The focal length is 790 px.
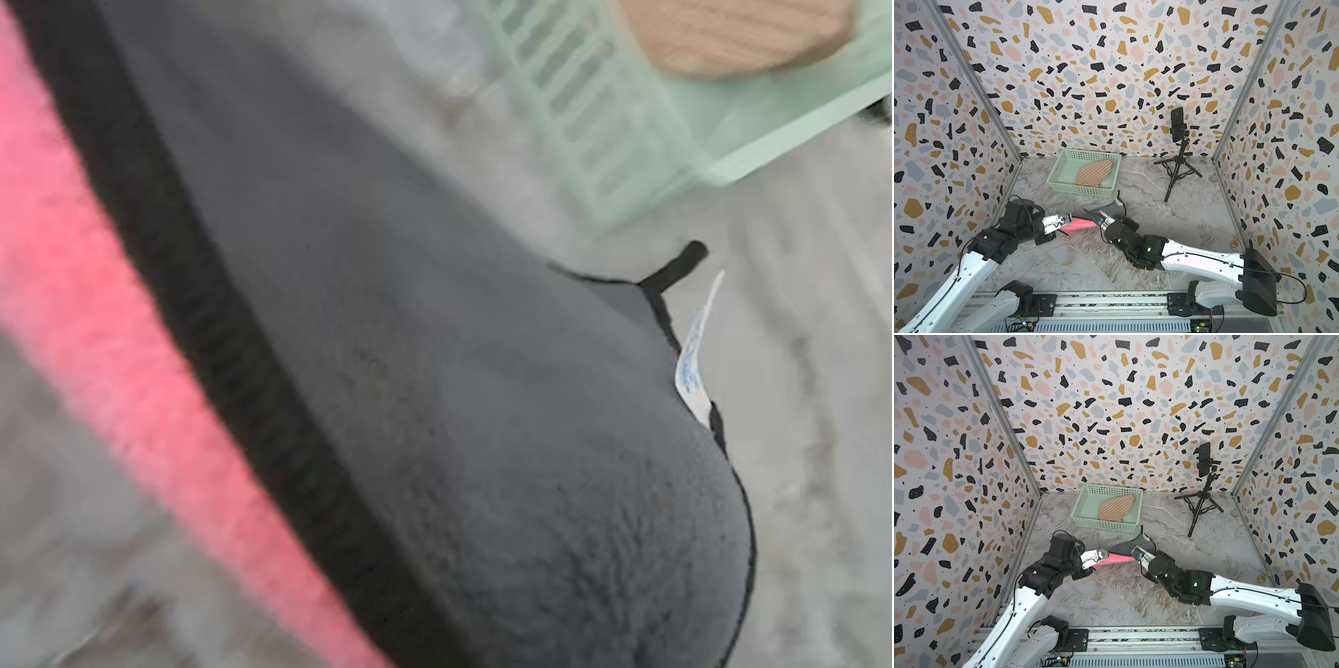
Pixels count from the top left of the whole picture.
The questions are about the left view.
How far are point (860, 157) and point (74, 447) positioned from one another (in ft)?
1.596

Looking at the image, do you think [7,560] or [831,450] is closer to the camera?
[7,560]

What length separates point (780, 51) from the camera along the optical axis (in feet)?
1.336

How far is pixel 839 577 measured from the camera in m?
0.375

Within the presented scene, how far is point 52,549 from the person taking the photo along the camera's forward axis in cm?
25.8

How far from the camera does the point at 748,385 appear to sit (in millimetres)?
390

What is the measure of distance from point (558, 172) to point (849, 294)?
8.33 inches

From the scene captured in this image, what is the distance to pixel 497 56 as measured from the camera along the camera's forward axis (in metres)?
0.382

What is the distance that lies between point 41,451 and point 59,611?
0.140ft

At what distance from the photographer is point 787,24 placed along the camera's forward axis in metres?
0.403

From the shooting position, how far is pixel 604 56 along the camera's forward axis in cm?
32.4

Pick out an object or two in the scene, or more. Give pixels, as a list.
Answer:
- dishcloth (403, 367)

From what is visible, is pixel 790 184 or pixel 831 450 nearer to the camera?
pixel 831 450

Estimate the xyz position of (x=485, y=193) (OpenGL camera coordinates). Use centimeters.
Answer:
(2.0, 6.0, -35.6)

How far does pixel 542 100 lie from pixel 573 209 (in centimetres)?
5.2

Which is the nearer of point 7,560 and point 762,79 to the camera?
point 7,560

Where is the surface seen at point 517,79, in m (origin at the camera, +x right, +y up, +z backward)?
(0.037, 0.118, -0.376)

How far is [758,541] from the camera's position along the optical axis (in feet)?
1.188
